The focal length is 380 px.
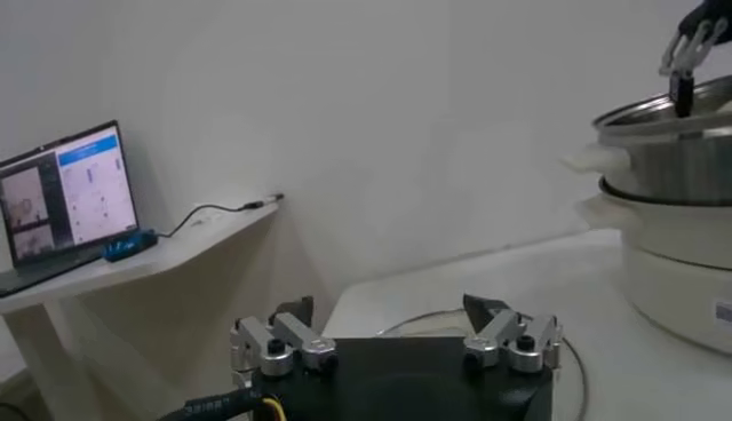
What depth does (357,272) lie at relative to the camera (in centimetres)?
78.6

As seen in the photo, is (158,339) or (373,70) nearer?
(373,70)

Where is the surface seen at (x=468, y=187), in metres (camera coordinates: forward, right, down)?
(0.708, 0.186, -0.051)

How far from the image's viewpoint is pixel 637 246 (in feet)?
1.244

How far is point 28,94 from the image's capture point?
81.7 cm

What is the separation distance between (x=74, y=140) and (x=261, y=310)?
1.768 ft

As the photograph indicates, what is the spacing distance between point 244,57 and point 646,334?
0.757 metres

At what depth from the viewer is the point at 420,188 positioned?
28.46 inches

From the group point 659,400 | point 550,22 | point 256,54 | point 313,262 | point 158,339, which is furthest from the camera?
point 158,339

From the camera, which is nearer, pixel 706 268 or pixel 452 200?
pixel 706 268

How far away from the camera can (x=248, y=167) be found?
2.525ft

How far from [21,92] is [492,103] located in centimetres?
99.8

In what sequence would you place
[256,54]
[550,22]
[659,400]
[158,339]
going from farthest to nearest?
[158,339], [256,54], [550,22], [659,400]

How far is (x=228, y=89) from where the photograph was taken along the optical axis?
738mm

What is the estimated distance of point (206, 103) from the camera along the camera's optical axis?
29.63 inches

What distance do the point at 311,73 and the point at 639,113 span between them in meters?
0.526

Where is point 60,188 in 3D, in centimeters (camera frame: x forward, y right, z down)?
(80.8, -67.3, -5.6)

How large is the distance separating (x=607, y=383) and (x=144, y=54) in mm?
920

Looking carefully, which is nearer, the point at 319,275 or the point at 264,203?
the point at 264,203

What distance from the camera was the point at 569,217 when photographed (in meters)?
0.693

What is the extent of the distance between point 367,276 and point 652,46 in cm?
64.0

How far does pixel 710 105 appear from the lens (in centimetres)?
45.5

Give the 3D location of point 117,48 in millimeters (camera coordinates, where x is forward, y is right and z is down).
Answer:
(756, -513, -336)
